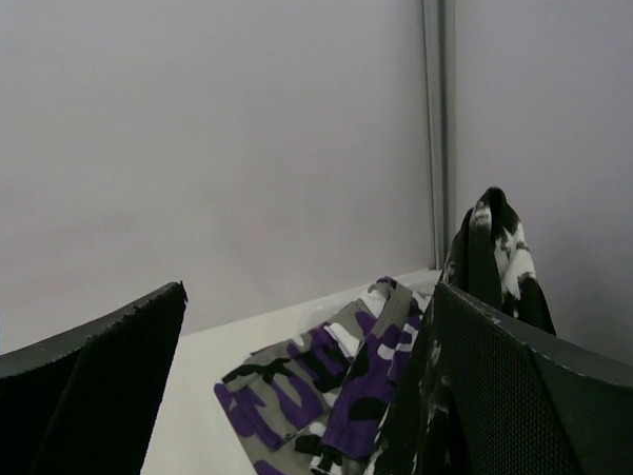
What's the depth of pixel <96, 311> in this frame (inches)?
Answer:
25.7 in or so.
Work out how far pixel <573, 329> is from the camera's viewpoint. Use inches.
Answer:
Looks like 15.2 in.
Measure pixel <573, 329> to pixel <490, 360>, straight line. Use inches.
Answer:
Around 13.7 in.
Is pixel <448, 81> further back in the scene than pixel <490, 360>? Answer yes or no.
Answer:
yes
Checking: how far is pixel <562, 365> from my camera right now (inches)?
Answer:
Around 3.1 in.
Pick the farther one: pixel <521, 274> or pixel <199, 463>.
Answer:
That's pixel <199, 463>.
